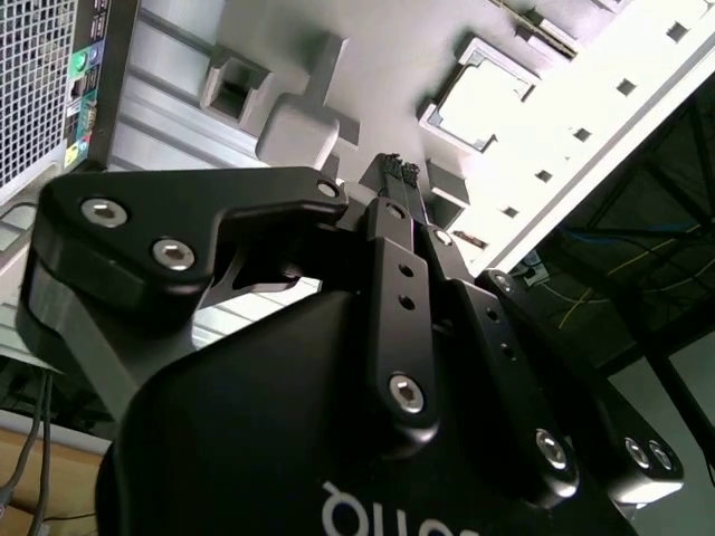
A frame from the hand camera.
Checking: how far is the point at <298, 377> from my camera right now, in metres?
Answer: 0.072 m
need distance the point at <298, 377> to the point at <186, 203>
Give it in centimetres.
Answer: 4.1 cm
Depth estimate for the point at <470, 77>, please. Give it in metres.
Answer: 0.284 m
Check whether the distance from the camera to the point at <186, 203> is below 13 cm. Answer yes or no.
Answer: yes
